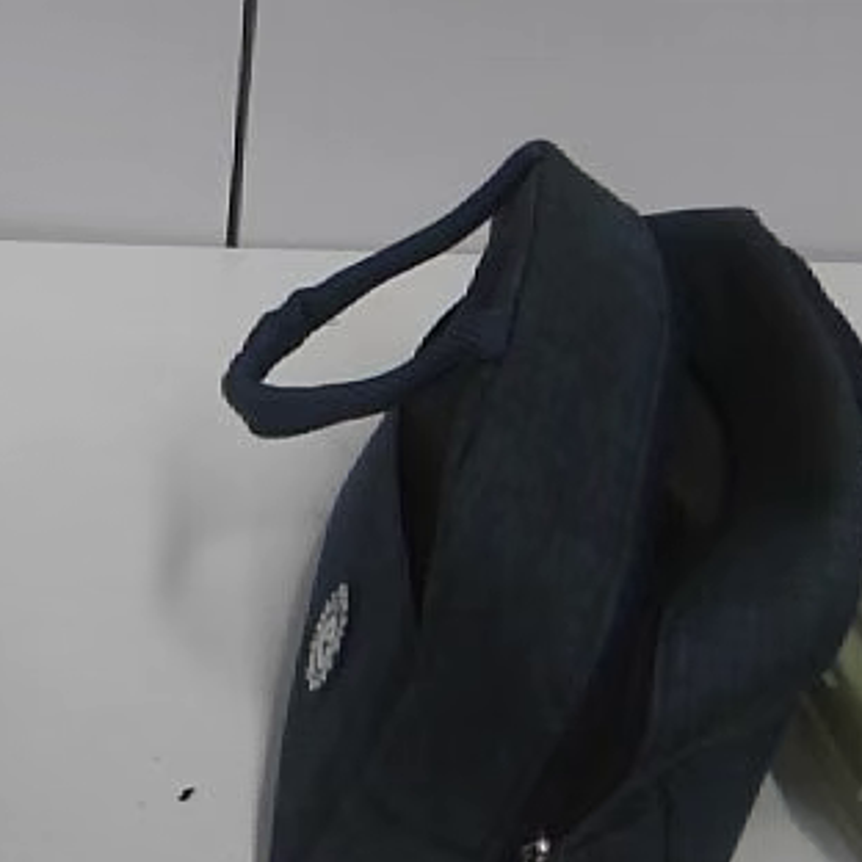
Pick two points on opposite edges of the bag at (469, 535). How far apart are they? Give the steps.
True size ≈ 19.3 cm
Opposite edges: (254, 328), (751, 808)
Size in the image = √((751 - 254)² + (808 - 328)²) = 691 px
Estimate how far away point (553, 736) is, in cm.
32.3
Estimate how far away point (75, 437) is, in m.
0.606
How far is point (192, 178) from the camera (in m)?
0.731
